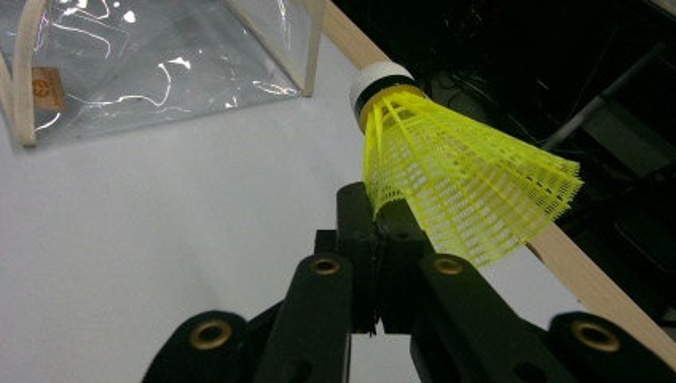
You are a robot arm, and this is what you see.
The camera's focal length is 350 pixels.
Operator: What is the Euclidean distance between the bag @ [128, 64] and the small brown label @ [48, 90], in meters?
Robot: 0.086
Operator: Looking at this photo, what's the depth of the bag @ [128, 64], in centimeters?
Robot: 32.5
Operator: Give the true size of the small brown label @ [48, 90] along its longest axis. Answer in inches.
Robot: 1.2
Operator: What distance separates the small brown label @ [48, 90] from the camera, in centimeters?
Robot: 25.3
